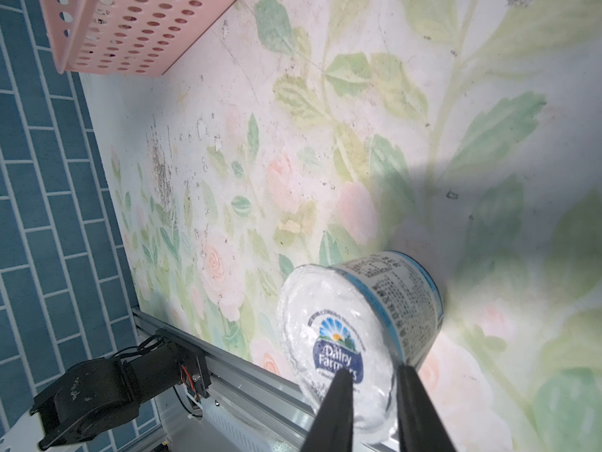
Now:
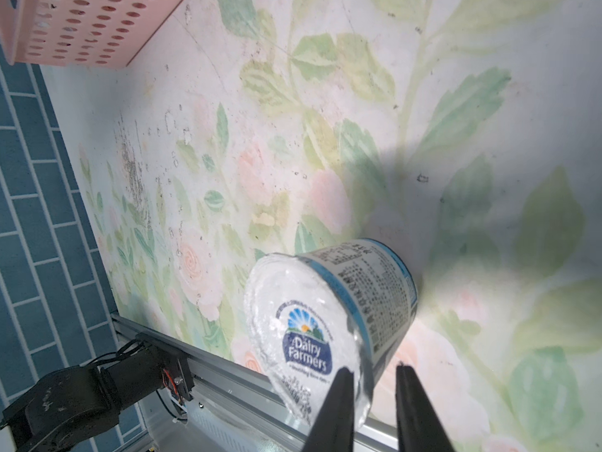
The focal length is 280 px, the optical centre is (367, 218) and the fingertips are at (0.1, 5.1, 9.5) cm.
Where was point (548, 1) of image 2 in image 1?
[587, 30]
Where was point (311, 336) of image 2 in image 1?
[342, 345]
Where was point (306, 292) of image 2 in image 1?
[341, 303]
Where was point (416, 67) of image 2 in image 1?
[450, 88]
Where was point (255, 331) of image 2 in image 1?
[285, 337]
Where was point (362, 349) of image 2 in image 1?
[395, 362]
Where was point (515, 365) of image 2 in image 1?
[541, 384]
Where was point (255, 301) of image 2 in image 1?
[287, 308]
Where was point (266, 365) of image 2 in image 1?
[295, 370]
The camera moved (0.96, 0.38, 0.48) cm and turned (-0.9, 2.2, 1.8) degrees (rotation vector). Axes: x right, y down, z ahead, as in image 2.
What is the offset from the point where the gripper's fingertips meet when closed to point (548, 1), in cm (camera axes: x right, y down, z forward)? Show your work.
Same point in image 1: (587, 30)
Lens distortion: small
Without the rotation = (587, 30) rotated by (0.9, -2.2, -1.8) degrees = (566, 22)
Disparity in y = 22 - 1 = 21 px
Pixels from centre = 22 - 218 = -196 px
Depth = (focal length * move down - pixels from centre * move ahead) / disparity = (280 * 0.38 - (-196) * 0.48) / 21 = (106.4 - (-94.08)) / 21 = 200.48 / 21 = 9.5 cm
Right of the camera: about 6.1 cm
Down from the camera: about -6.9 cm
From the fingertips = (right, down, depth) - fingertips = (6.1, -6.9, 9.5) - (0.1, 5.1, 9.5) = (6.0, -12.0, 0.0) cm
Between the fingers? no
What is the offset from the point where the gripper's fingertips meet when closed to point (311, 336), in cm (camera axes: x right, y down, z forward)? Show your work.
Same point in image 1: (342, 345)
Lens distortion: small
Without the rotation = (342, 345) rotated by (0.9, -2.2, -1.8) degrees = (335, 341)
Disparity in x = 335 - 311 = 24 px
Pixels from centre = 335 - 367 = -32 px
Depth = (focal length * move right - pixels from centre * move ahead) / disparity = (280 * 0.96 - (-32) * 0.48) / 24 = (268.8 - (-15.36)) / 24 = 284.16 / 24 = 11.8 cm
Right of the camera: about -2.4 cm
Down from the camera: about 4.6 cm
From the fingertips = (right, down, depth) - fingertips = (-2.4, 4.6, 11.8) - (0.1, 5.1, 9.5) = (-2.5, -0.5, 2.3) cm
Between the fingers? no
